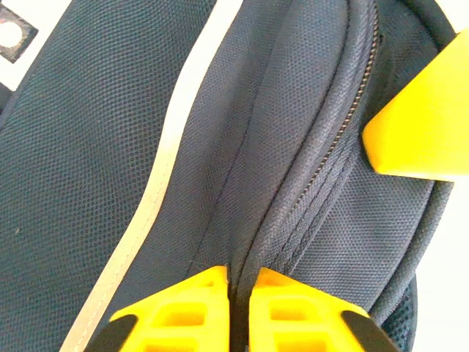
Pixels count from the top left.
**Question:** Should a planner that only sees the right half of the picture be able to grasp the zipper track at 323,163?
**Answer:** Yes

**Question:** If the zipper track at 323,163 were shoved to the left across the picture, would it head toward the edge or the middle?
**Answer:** The middle

